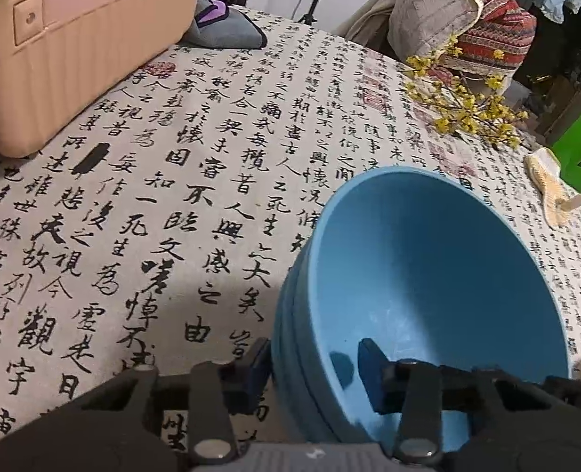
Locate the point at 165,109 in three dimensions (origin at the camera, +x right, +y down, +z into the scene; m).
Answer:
(-0.123, -0.125, 0.316)

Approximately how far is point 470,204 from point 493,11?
3.483 ft

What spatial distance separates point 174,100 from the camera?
0.33 meters

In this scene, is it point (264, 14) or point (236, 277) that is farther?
point (264, 14)

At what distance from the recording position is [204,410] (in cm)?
7.3

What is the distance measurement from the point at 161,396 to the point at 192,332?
116 mm

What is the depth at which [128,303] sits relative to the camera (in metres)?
0.20

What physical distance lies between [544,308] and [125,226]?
0.878 ft

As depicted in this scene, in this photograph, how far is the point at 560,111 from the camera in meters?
2.94

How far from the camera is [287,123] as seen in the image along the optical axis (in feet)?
1.17

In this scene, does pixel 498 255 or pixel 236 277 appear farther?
pixel 236 277

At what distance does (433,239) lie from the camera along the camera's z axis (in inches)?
7.09

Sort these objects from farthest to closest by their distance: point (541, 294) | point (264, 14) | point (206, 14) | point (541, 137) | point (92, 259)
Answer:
point (541, 137) → point (264, 14) → point (206, 14) → point (92, 259) → point (541, 294)

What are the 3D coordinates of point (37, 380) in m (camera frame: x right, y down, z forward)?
(-0.147, 0.078, 0.150)

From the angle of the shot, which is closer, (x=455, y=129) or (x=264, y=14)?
(x=455, y=129)

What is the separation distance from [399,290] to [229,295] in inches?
4.11

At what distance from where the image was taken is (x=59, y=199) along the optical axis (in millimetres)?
225

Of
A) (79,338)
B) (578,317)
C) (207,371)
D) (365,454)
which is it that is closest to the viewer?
(365,454)

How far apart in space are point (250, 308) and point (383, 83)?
44.9 centimetres

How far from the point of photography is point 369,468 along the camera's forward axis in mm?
52

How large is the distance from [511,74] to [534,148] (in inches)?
22.74

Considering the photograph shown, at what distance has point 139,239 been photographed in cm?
22.5

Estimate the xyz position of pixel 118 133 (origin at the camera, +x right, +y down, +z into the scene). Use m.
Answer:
(-0.155, -0.093, 0.280)
